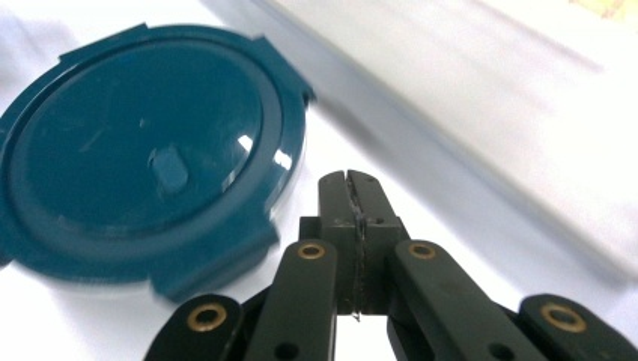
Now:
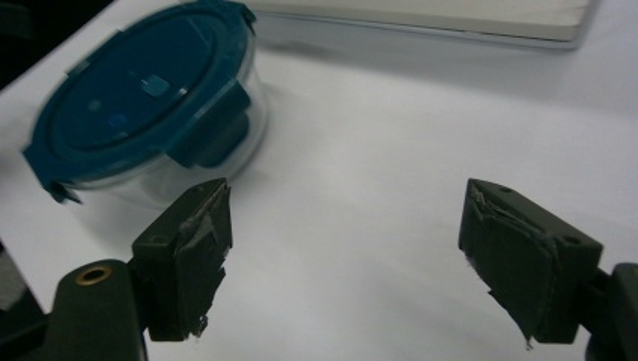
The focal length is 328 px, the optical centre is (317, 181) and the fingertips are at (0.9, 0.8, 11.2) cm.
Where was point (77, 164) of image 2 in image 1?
[36, 240]
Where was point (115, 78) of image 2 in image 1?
[119, 116]
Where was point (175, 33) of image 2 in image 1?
[213, 80]
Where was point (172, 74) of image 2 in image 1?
[195, 159]
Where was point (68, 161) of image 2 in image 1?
[24, 224]
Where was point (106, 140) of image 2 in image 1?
[85, 225]
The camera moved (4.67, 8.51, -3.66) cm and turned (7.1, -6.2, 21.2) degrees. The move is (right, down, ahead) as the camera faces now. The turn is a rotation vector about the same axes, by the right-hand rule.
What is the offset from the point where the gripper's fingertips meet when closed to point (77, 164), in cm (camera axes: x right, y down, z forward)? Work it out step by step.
Same point in image 1: (36, 240)
Lens distortion: small
Without the rotation = (36, 240) rotated by (-7.1, 6.2, -21.2) degrees = (126, 366)
Parallax in y = 366 - 164 = 202 px
Pixels from centre = 366 - 181 = 185 px
Depth = (focal length × move down - pixels from centre × move ahead) / parallax = (328 × 8.51 - 185 × (-3.66)) / 202 = (2791.28 - (-677.1)) / 202 = 3468.38 / 202 = 17.2 cm
Right of the camera = (x - centre x) × depth / focal length = (77 - 317) × 17.2 / 328 = -12.6 cm
Down from the camera = (y - centre y) × depth / focal length = (164 - 181) × 17.2 / 328 = -0.9 cm
From the fingertips = (right, down, depth) - fingertips = (-12.6, -0.9, 17.2) - (0.9, 0.8, 11.2) = (-13.5, -1.7, 6.0) cm
Between the fingers? no
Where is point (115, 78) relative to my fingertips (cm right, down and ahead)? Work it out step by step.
Same point in image 1: (119, 116)
Lens distortion: small
Without the rotation = (119, 116) rotated by (-7.1, 6.2, -21.2) degrees = (162, 224)
Parallax in y = 224 - 78 = 146 px
Pixels from centre = 224 - 181 = 43 px
Depth = (focal length × move down - pixels from centre × move ahead) / parallax = (328 × 8.51 - 43 × (-3.66)) / 146 = (2791.28 - (-157.38)) / 146 = 2948.66 / 146 = 20.2 cm
Right of the camera ≈ -12.6 cm
Down from the camera ≈ -6.4 cm
From the fingertips = (right, down, depth) - fingertips = (-12.6, -6.4, 20.2) - (0.9, 0.8, 11.2) = (-13.5, -7.2, 9.0) cm
Between the fingers? no
